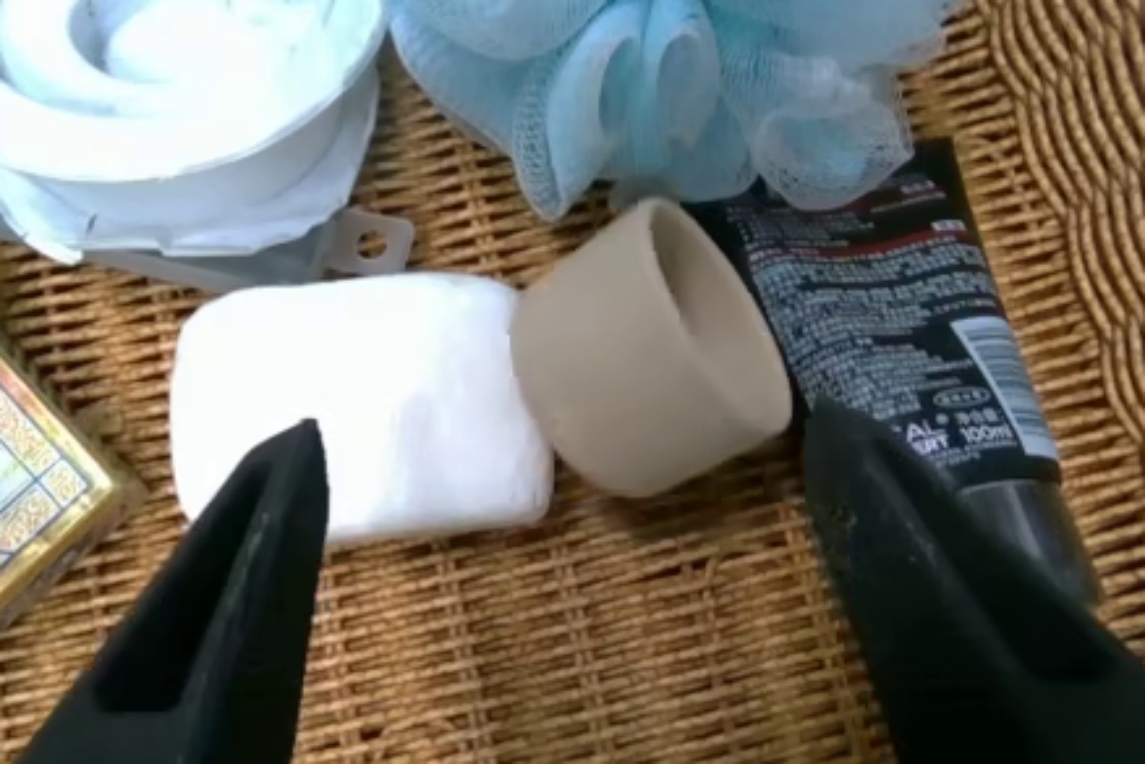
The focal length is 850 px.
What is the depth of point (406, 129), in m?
0.225
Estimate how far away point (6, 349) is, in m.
0.198
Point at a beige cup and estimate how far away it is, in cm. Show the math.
Location: (649, 367)
Edges: (583, 246), (704, 469)
Size in the image = √((704 - 583)² + (469 - 246)²) = 254 px
True size ≈ 5.0 cm
Depth = focal length × true size / size in the image = 850 × 5.0 / 254 = 16.7 cm
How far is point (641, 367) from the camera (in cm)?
15.6
